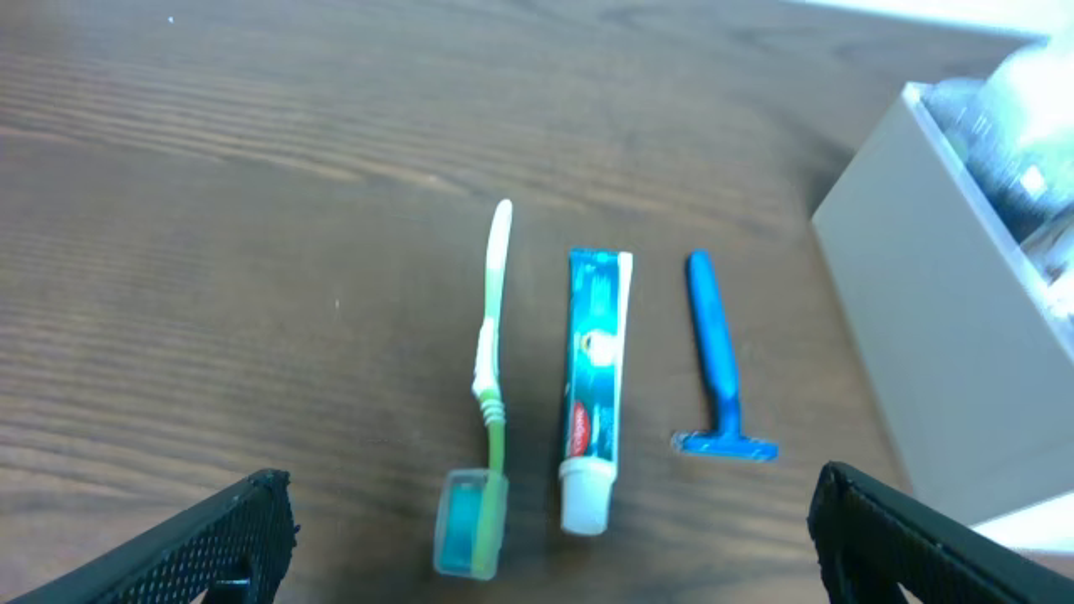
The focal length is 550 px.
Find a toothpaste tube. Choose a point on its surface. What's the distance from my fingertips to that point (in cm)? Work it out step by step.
Where the fingertips would meet: pixel (534, 496), depth ≈ 9.5 cm
Toothpaste tube: pixel (601, 267), depth ≈ 27.7 cm
Forward = object depth - fingertip depth = 27.7 - 9.5 = 18.2 cm
Right of the fingertips ≈ 3.2 cm
Down from the fingertips ≈ -5.2 cm
Total distance = √(forward² + right² + down²) = √(18.2² + 3.2² + (-5.2)²) = 19.2 cm
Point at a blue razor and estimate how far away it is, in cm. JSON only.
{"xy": [722, 443], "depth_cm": 22.9}
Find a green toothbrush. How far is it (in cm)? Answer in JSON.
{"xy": [472, 512], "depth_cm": 19.5}
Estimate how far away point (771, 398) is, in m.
0.254
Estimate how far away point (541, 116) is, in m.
0.363
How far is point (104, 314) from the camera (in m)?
0.237
